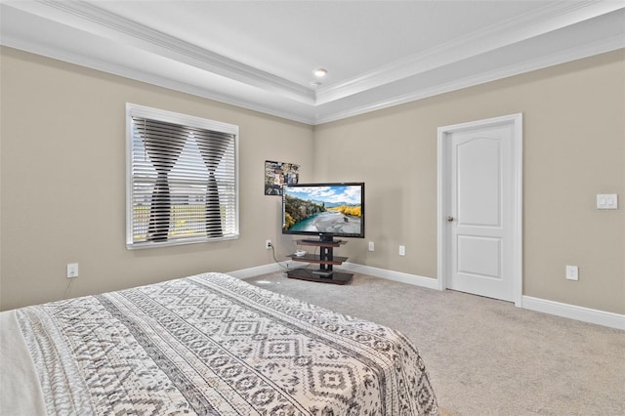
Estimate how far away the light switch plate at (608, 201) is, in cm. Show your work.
Edge pixels: (595, 201), (617, 201)
Actual size: about 19.2 cm
Apparent size = 617 - 595 = 22 px
Focal length: about 310 px
Distance from the camera = focal length * actual size / apparent size = 310 * 19.2 / 22 = 270.5 cm
